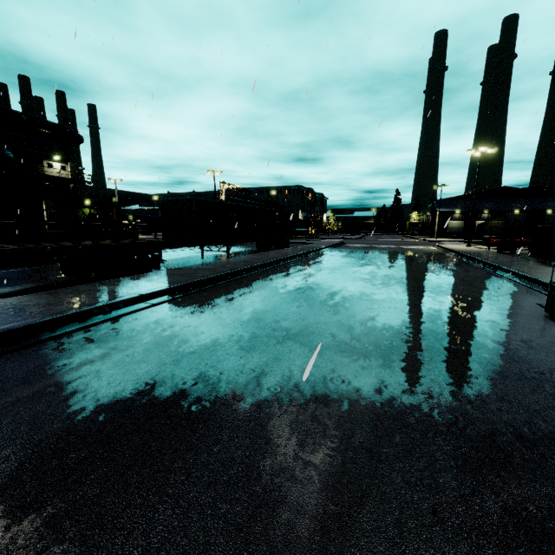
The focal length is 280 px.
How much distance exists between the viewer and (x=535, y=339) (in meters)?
5.42

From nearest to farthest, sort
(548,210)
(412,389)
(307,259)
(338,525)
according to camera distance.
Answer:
(338,525), (412,389), (307,259), (548,210)

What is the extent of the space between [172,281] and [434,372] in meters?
8.07

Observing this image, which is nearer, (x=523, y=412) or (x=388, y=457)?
(x=388, y=457)

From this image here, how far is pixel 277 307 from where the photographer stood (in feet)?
24.4

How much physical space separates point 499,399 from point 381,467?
2129 millimetres

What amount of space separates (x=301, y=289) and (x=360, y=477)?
7413mm

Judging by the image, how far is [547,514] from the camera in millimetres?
2078

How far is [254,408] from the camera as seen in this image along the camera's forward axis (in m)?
3.26

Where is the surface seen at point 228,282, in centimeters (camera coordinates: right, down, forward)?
(-189, 18, 1072)

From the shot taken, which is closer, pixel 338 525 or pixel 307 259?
pixel 338 525

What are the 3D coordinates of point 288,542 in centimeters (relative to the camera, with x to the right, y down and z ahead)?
(7, 179, 188)

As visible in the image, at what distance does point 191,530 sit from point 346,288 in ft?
28.3

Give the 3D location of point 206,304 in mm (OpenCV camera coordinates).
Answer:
(-1939, 749, 7613)

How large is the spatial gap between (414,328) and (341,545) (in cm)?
487

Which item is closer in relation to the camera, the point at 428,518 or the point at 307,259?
the point at 428,518

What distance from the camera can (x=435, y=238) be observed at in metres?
52.7

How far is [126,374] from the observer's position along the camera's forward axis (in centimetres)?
400

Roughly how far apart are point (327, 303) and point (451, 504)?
5851mm

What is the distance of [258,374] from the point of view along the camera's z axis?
4.03 m

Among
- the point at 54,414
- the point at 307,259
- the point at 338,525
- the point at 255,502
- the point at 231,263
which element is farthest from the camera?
the point at 307,259

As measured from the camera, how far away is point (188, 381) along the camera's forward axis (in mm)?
3811

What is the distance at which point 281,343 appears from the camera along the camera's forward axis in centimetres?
510
